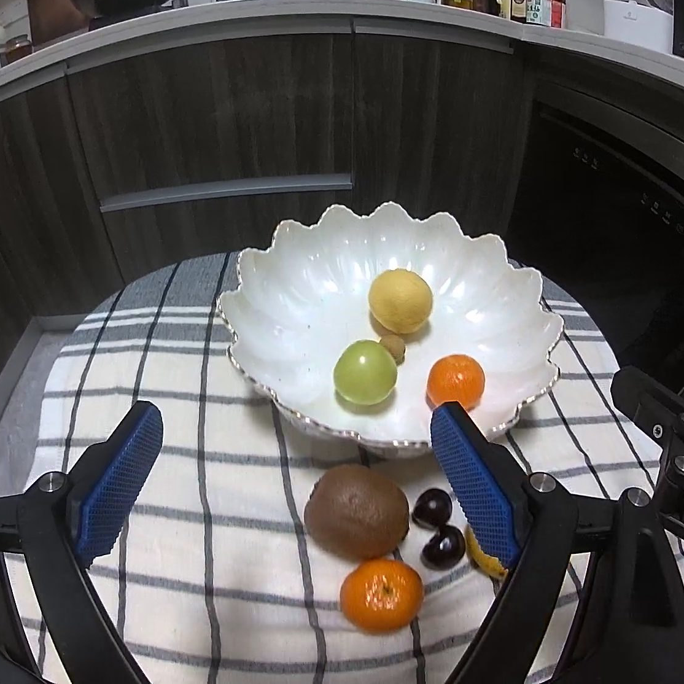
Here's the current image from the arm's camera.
Operator: Ignoring left and right, is the white scalloped bowl at (301, 279) up or down from the kiwi in the picture?
Robot: Up
Operator: Express, in the camera's frame, the shift needed to bring the lemon at (400, 300) to the location of the tangerine at (455, 379): left/right, up/down, forward/back.
Robot: Right: 30 mm, down: 58 mm and back: 51 mm
Operator: To end up at the kiwi, does the lemon have to move farther from the camera or closer to it?
Robot: Closer
Operator: Which way along the image's horizontal axis does the tangerine need to go to meet the white scalloped bowl at (301, 279)? Reply with left or right.
Robot: Left
Operator: The direction from the green apple to the kiwi in the image: down or up?
Robot: Down
